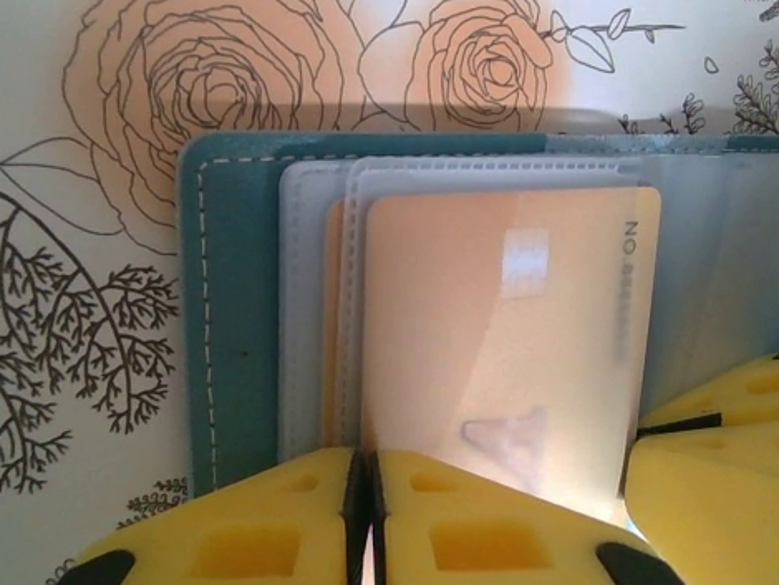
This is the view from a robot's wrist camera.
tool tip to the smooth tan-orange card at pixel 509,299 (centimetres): 3
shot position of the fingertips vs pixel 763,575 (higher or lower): higher
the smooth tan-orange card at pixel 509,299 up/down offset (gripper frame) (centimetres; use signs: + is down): -2
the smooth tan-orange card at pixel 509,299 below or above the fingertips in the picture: above
